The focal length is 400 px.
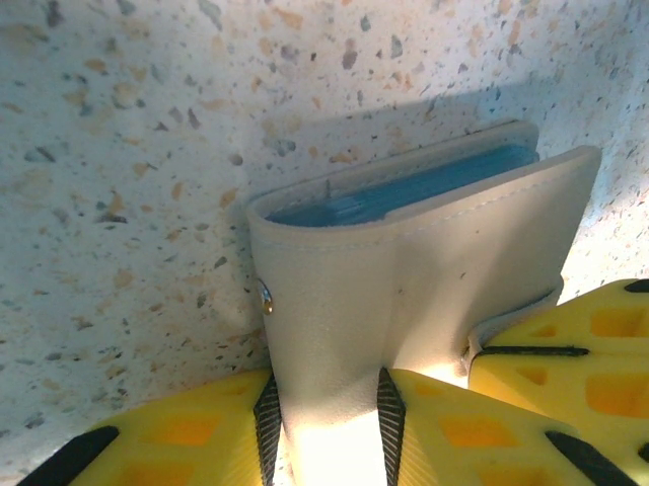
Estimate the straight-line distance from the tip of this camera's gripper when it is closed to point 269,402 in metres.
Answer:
0.02

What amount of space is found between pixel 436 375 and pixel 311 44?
0.263ft

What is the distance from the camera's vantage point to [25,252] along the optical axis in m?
0.06

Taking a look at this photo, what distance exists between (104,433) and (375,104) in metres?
0.07

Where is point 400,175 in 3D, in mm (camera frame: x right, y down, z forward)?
(16, -14, 81)

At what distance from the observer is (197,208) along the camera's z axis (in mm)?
65

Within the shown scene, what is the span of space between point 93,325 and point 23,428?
0.02 meters

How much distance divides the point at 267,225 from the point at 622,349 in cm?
7.4

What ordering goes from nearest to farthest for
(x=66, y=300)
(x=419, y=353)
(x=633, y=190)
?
(x=66, y=300) < (x=419, y=353) < (x=633, y=190)

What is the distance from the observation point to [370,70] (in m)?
0.07

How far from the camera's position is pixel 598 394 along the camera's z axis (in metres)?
0.07

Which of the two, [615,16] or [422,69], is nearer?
[422,69]

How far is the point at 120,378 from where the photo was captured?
0.07 m

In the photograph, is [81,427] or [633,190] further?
[633,190]

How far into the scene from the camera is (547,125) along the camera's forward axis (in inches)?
3.96

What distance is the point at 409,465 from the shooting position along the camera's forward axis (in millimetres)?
63

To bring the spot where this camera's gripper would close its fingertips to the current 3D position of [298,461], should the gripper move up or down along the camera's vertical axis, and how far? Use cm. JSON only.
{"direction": "down", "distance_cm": 1.9}

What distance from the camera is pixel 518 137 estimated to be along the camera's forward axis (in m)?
0.10

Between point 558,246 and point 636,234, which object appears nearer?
point 558,246

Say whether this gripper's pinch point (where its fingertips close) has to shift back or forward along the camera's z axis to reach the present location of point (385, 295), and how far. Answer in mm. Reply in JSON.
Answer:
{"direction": "back", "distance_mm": 20}

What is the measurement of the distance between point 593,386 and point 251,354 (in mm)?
68

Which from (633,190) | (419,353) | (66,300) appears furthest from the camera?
(633,190)

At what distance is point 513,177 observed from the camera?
75 millimetres

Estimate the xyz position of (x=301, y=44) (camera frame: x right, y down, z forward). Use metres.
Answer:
(-0.004, -0.031, 0.061)

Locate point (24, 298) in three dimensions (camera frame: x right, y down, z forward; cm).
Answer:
(-4.4, 0.8, 5.8)

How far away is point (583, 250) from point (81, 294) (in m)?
0.16

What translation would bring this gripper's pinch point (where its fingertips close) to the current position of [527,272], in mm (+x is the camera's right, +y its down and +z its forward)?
(47, -27, 1)
